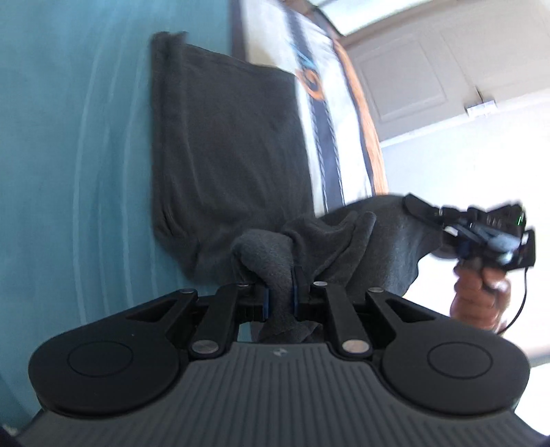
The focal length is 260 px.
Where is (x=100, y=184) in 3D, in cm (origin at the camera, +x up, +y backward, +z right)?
(2.4, -17.4, -14.7)

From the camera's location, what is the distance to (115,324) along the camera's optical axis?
0.207 feet

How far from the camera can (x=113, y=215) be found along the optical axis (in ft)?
0.586

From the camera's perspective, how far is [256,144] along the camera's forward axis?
29.4 cm

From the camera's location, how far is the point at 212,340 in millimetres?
64

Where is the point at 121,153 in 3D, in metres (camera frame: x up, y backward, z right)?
(0.053, -0.192, -0.138)

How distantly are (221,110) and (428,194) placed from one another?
5.266 feet

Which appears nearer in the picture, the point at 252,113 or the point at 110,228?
the point at 110,228

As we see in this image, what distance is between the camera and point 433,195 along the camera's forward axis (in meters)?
1.452

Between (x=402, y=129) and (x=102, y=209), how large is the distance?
170.8 centimetres

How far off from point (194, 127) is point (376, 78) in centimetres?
173.8

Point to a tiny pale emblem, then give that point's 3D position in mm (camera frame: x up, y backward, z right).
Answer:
(275, 352), at (-37, -62, -1)

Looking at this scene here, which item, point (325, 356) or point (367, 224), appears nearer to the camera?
point (325, 356)

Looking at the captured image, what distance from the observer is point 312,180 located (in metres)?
0.399

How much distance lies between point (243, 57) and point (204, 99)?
5.37 inches

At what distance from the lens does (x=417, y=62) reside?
4.330 feet

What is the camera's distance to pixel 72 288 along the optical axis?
0.457 ft

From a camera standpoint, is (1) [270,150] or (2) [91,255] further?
(1) [270,150]
